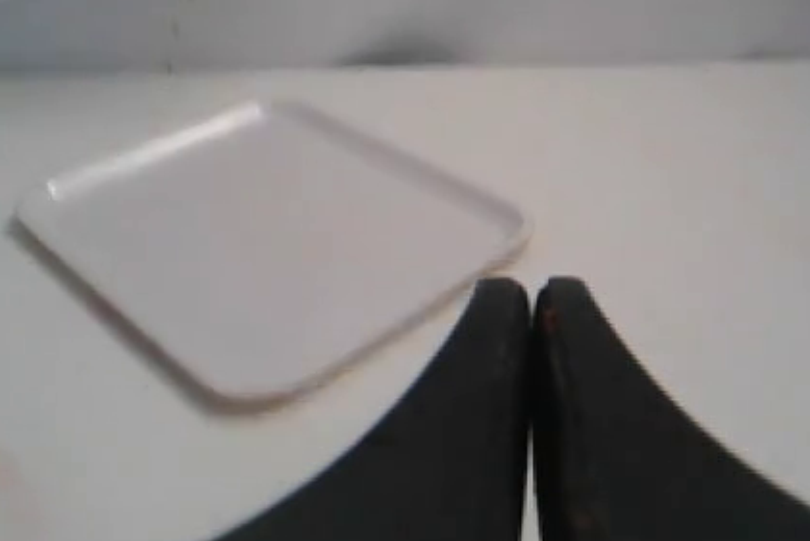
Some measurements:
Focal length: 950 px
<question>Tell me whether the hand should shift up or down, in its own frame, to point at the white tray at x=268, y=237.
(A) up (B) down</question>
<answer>(B)</answer>
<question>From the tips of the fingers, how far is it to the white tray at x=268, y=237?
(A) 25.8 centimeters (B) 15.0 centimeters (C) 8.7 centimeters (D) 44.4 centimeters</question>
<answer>(D)</answer>
